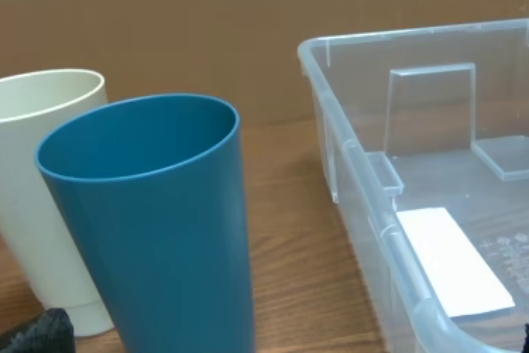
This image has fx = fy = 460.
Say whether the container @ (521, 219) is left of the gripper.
no
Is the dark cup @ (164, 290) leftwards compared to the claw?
yes
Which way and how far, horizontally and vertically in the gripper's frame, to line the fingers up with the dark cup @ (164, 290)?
6.0 centimetres to the left, 6.4 centimetres down
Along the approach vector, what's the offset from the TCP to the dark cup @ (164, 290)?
about 8.7 centimetres
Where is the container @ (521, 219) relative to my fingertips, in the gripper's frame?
19.1 centimetres to the right, 14.2 centimetres down, 27.0 centimetres forward
